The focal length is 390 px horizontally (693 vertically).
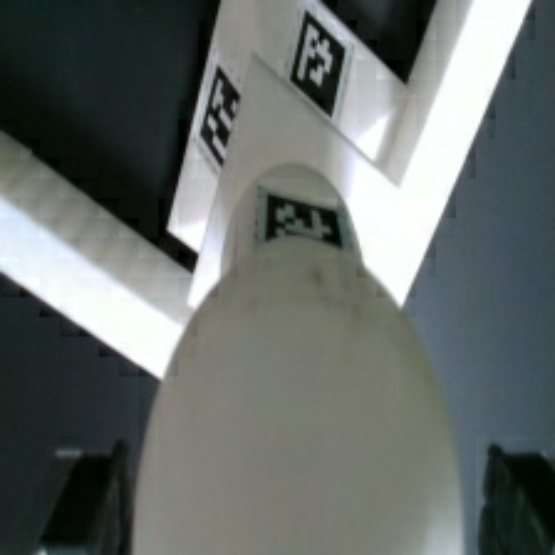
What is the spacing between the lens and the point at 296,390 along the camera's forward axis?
0.207 ft

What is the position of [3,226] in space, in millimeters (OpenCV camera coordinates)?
(-118, -11, 166)

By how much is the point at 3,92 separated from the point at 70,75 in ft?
0.105

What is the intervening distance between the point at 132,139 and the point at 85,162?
24 mm

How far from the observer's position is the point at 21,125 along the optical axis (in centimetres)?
18.4

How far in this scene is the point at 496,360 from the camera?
229mm

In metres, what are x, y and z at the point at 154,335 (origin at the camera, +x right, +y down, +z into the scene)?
(-0.059, 0.016, 0.182)

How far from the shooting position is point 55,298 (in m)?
0.175

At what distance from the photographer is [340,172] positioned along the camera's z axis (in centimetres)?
13.0

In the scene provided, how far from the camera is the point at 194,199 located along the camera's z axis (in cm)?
18.2

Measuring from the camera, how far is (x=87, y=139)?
187 millimetres

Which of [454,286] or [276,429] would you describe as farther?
[454,286]

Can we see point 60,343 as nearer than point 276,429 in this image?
No

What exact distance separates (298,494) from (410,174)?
0.412 feet

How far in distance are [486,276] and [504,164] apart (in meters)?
0.035

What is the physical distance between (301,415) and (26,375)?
0.215 metres

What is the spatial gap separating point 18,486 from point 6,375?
0.155ft

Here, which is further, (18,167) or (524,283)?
(524,283)

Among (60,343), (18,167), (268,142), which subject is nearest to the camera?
(268,142)

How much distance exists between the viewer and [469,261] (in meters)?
0.211

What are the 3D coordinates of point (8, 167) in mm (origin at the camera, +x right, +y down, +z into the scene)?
(-121, -26, 173)

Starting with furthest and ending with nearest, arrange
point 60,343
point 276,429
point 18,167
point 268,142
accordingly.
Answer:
point 60,343, point 18,167, point 268,142, point 276,429

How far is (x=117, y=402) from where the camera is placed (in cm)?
22.7
